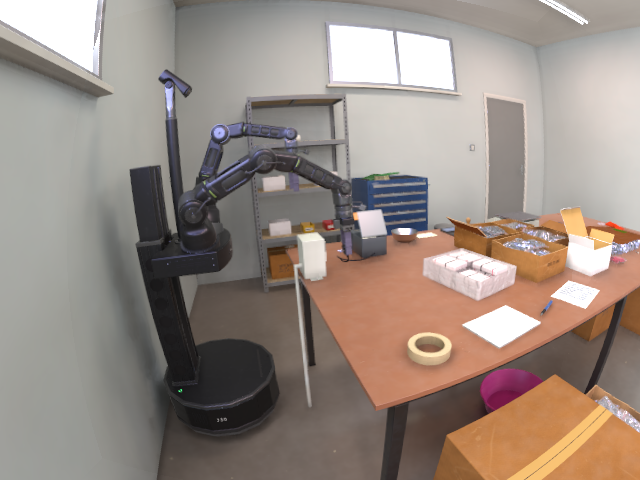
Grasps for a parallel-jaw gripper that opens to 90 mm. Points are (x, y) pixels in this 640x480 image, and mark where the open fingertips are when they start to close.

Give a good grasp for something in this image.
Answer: [[432, 346], [455, 346]]

